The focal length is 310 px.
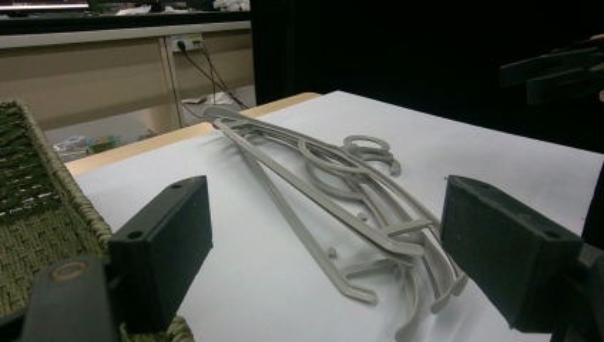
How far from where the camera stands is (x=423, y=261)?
28.3cm

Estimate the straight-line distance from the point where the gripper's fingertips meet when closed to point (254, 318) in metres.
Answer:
0.166

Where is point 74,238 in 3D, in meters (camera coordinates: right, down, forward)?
(-0.222, 0.066, 0.299)

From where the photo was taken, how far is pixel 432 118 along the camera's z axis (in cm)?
59.9

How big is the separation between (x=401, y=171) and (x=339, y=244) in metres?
0.172

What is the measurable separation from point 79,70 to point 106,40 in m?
0.173

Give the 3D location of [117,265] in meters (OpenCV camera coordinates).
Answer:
(-0.039, 0.020, 0.065)

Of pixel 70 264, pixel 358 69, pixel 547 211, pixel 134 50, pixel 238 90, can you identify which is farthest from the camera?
pixel 238 90

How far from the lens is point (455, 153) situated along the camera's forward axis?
1.555 feet

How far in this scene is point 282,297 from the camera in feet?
0.824

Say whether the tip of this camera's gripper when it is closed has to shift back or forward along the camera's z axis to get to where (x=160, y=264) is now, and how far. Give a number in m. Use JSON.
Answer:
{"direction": "back", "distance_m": 0.045}

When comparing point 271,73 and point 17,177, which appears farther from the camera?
point 271,73

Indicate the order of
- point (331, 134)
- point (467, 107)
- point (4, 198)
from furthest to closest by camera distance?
1. point (467, 107)
2. point (331, 134)
3. point (4, 198)

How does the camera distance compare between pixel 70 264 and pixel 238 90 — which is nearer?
pixel 70 264

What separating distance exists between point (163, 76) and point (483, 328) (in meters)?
1.672

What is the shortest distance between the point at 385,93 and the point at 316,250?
1.049 m

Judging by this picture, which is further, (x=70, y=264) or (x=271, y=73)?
(x=271, y=73)

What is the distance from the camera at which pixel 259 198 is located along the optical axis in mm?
369

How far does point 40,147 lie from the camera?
24.6 cm

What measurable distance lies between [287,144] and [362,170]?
15.2cm

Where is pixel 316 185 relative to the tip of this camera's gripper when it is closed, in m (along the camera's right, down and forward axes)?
(0.009, 0.011, 0.278)

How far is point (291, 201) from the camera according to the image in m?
0.365

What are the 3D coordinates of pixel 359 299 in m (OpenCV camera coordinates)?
(0.047, 0.104, 0.249)

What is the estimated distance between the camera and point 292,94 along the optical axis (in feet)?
5.183

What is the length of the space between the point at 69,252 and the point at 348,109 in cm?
51.9

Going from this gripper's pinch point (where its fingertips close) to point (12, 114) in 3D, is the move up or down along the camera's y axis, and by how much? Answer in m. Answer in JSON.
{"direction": "up", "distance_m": 0.063}

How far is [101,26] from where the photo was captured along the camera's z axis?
1.279m
